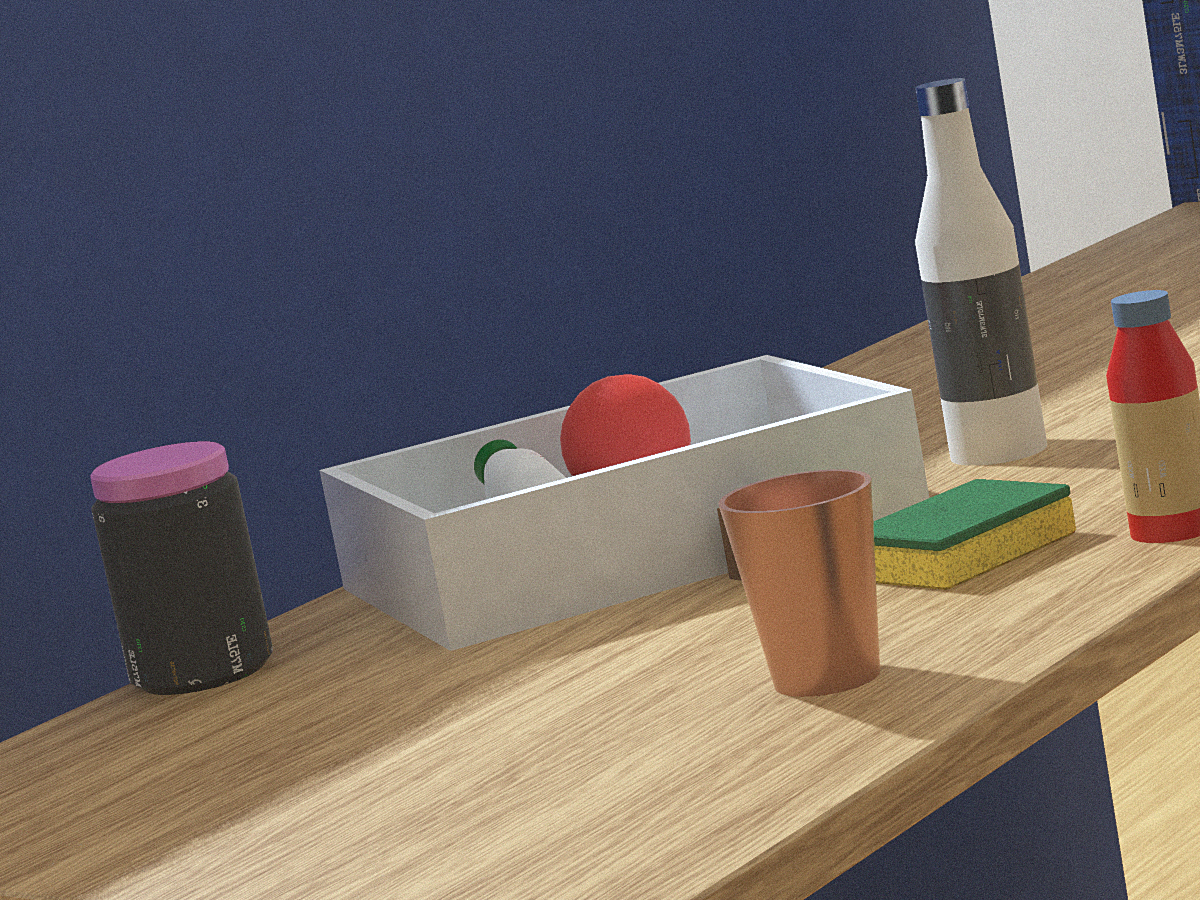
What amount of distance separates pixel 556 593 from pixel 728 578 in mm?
99

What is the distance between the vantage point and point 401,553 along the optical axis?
1.769 meters

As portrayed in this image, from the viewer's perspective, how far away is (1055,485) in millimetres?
1725

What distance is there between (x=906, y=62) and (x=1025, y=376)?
85.0 centimetres

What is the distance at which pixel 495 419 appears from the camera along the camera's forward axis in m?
2.294

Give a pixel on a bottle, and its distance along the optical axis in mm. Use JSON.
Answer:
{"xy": [973, 294], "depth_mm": 1896}

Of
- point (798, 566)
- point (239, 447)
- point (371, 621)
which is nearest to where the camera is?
point (798, 566)

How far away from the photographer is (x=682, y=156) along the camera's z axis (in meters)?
2.469

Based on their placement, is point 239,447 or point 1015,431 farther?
point 239,447

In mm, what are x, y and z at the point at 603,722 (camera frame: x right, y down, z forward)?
(2, 133, 1542)

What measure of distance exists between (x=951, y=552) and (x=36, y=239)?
2.103 ft

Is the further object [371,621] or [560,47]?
[560,47]

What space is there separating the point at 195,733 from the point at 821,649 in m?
0.354

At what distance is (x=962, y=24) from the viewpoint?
9.133 feet

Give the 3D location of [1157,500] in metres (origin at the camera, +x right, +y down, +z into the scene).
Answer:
(0.295, 0.027, 1.670)

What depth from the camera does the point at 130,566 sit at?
1722 mm

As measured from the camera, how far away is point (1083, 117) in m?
4.335

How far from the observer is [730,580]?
1.763 m
